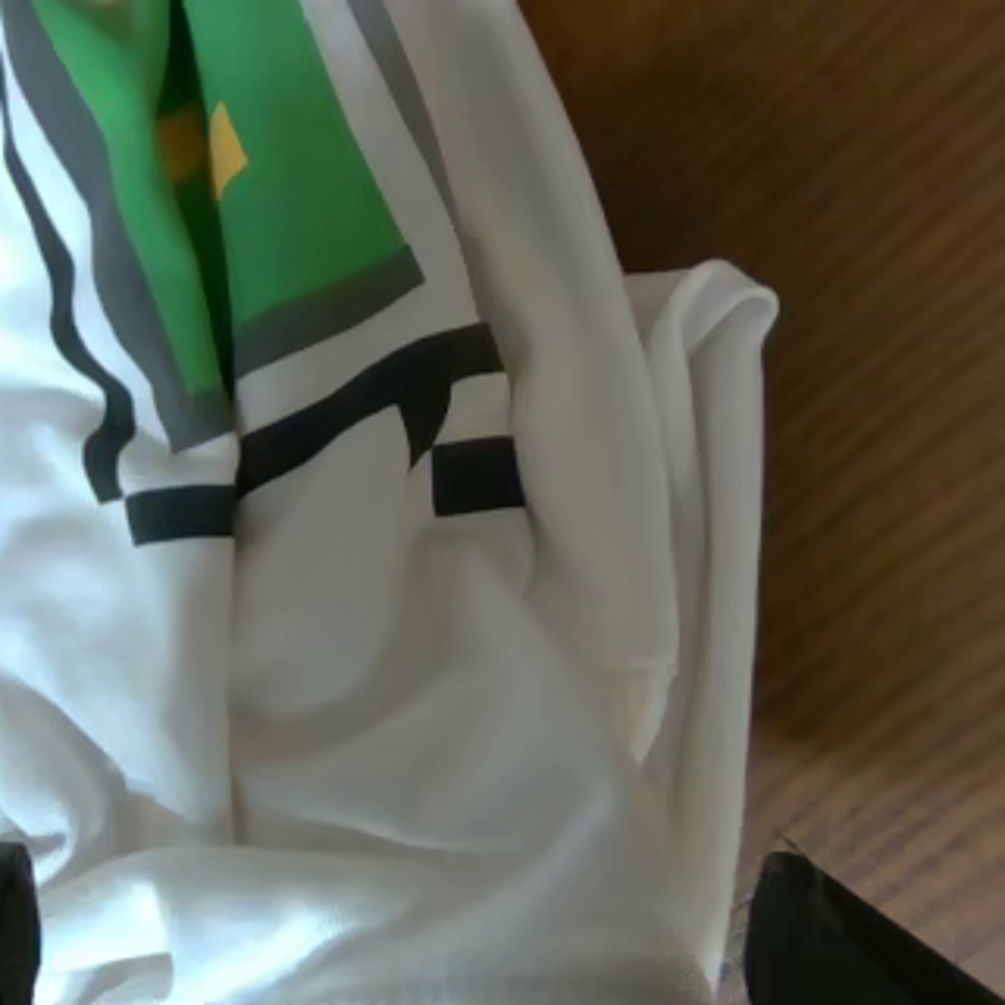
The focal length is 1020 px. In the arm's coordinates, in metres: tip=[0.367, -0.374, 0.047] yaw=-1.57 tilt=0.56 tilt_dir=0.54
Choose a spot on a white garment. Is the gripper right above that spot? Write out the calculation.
White garment: at (345, 737)
Going straight down, the gripper lands at: (435, 890)
Gap right in the image ≈ -0.013 m
Gap up in the image ≈ 0.015 m
Image right, in the arm's axes = (cos(yaw), sin(yaw)) = (cos(-1.57), sin(-1.57)) = (0.001, -1.000)
Image up, in the arm's axes = (-sin(yaw), cos(yaw)) = (1.000, 0.001)
Move = gap right * image right + gap up * image up = -0.013 * (0.001, -1.000) + 0.015 * (1.000, 0.001) = (0.015, 0.013) m
Goal = tip + move = (0.367, -0.374) + (0.015, 0.013) = (0.382, -0.361) m
Length of the move = sqrt(0.015^2 + 0.013^2) = 0.01985 m
Lined up (within 0.02 m)? 0.01985 < 0.02, so yes
